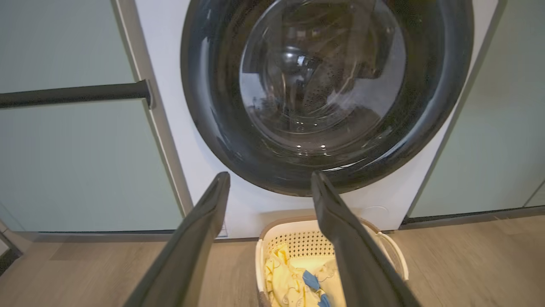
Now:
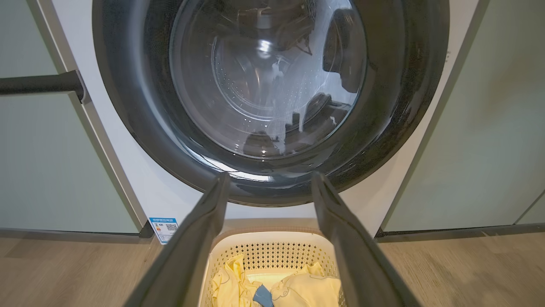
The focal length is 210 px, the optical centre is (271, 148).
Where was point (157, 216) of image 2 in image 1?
hidden
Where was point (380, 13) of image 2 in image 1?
[417, 29]
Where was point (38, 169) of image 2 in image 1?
[100, 172]
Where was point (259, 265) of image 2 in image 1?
[300, 253]
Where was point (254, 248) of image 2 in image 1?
[296, 237]
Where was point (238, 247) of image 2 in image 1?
[282, 236]
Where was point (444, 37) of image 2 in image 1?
[470, 47]
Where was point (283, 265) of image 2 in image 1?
[322, 252]
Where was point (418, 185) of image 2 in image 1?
[441, 173]
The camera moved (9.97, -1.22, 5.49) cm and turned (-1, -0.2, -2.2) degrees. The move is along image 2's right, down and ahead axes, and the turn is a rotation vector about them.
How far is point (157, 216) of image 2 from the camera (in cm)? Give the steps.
In image 1: hidden, so can't triangulate
Depth ≈ 50.9 cm
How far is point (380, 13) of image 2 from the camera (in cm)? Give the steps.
In image 1: (417, 29)
Lens distortion: too large to triangulate
Depth ≈ 25.8 cm
